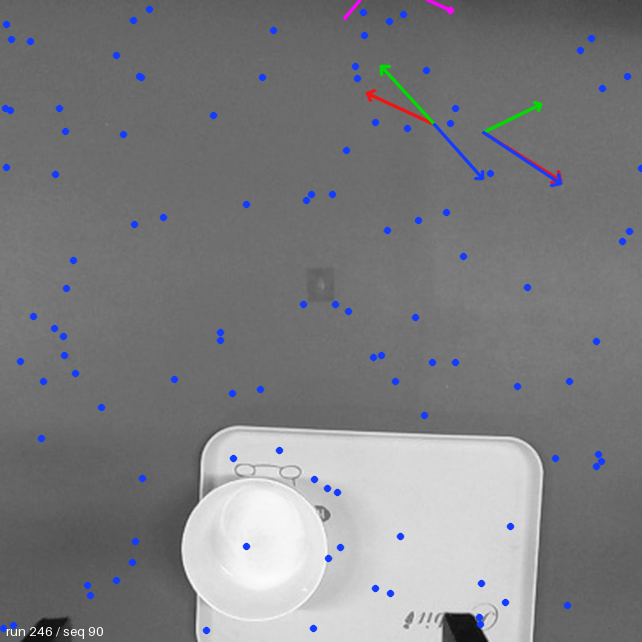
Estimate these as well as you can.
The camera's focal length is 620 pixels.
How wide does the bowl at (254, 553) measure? About 12.2 centimeters.
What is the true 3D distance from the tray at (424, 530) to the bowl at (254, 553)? About 15.5 centimeters.
